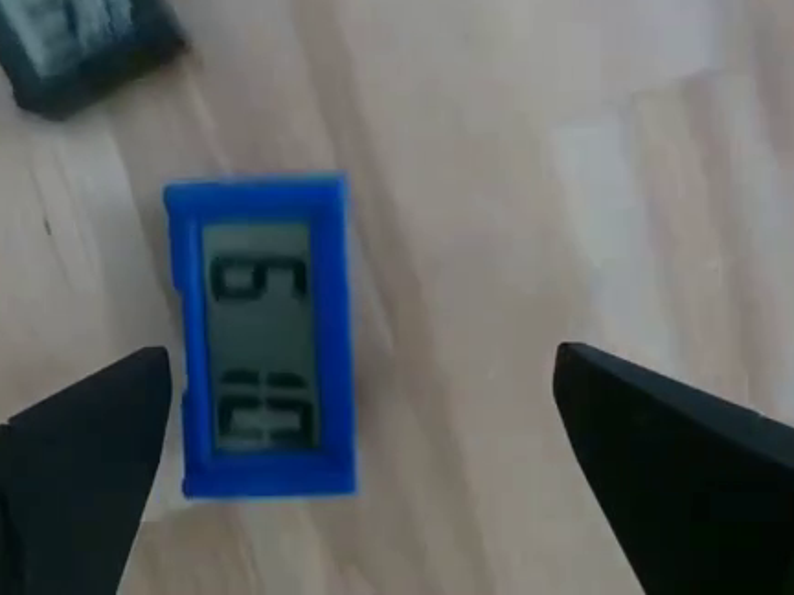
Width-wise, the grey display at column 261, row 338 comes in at 2.0 centimetres.
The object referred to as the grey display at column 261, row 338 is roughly 4.5 centimetres long.
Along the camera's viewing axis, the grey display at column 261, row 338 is 11.8 centimetres out.
